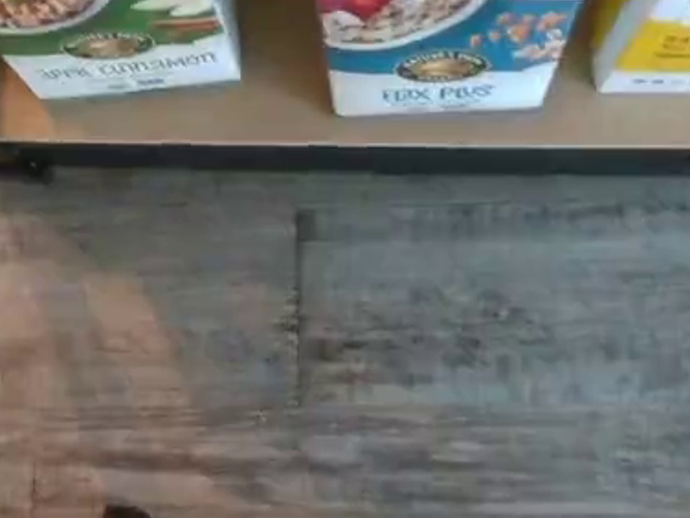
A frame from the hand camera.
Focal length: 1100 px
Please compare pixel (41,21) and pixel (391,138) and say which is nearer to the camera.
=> pixel (41,21)
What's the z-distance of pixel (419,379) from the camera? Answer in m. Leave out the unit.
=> 0.724
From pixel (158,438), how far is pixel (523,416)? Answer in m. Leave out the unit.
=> 0.240
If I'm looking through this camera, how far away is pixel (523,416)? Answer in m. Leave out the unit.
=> 0.717
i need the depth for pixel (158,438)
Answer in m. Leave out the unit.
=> 0.728
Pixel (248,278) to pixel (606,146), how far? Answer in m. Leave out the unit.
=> 0.246
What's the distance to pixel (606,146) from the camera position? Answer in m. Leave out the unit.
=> 0.669
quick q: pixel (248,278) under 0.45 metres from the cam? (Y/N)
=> N
